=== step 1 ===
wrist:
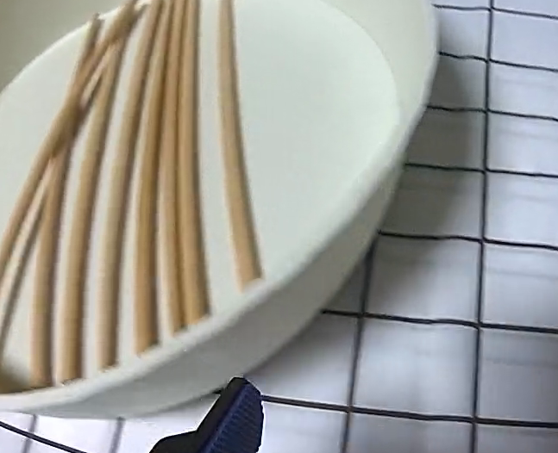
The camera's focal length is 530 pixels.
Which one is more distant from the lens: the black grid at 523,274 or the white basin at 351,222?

black grid

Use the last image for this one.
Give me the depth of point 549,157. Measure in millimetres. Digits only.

233

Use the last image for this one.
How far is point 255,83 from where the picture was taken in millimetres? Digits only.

264

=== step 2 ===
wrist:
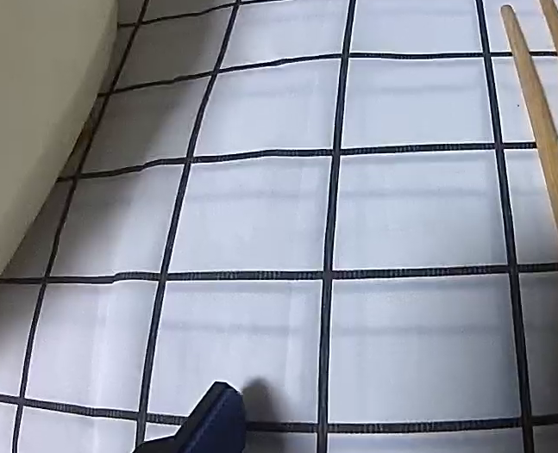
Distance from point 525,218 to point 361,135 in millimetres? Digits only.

55

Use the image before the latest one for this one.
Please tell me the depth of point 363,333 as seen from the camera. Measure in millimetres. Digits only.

207

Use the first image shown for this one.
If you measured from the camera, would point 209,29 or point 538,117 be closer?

point 538,117

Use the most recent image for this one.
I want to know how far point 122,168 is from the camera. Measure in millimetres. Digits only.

177

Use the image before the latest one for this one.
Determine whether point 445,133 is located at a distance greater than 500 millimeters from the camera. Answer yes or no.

No

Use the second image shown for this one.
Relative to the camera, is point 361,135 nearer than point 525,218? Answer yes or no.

No

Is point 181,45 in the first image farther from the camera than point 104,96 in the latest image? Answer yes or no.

Yes

